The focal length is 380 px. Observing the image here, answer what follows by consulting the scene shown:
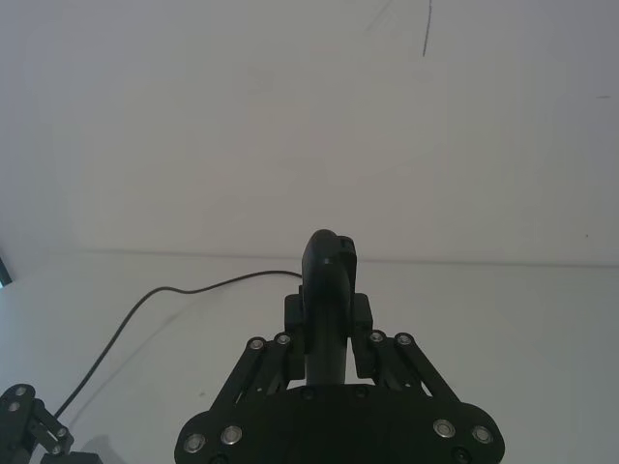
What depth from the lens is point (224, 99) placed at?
59.8cm

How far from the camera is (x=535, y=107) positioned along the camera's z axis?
503 millimetres

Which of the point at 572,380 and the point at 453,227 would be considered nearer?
the point at 572,380

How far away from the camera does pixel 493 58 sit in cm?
48.9

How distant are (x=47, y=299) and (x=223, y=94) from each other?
0.454 metres

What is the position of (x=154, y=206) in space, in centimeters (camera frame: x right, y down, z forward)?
(-30.2, -4.9, 72.8)

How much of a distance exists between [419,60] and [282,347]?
484mm

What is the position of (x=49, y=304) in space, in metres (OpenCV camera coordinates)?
(-0.431, 0.120, 0.620)

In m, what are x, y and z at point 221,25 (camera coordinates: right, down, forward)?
(-0.132, -0.301, 0.550)

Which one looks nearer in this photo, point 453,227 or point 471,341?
point 471,341

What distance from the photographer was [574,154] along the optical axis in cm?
51.6

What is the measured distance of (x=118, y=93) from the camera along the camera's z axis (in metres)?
0.636

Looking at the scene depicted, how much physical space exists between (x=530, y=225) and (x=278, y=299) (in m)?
0.400

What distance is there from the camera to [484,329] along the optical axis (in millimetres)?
466

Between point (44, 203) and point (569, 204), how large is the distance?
3.187ft

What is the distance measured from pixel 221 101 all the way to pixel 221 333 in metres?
0.355

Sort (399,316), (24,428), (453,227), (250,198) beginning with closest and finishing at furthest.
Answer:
(24,428) < (399,316) < (453,227) < (250,198)

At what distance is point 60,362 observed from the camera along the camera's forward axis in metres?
0.486

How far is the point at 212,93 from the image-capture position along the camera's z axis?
598 mm

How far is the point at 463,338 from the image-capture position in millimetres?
455

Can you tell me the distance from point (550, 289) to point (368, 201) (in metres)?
0.291

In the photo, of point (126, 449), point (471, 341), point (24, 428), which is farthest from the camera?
point (471, 341)

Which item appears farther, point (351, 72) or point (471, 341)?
point (351, 72)
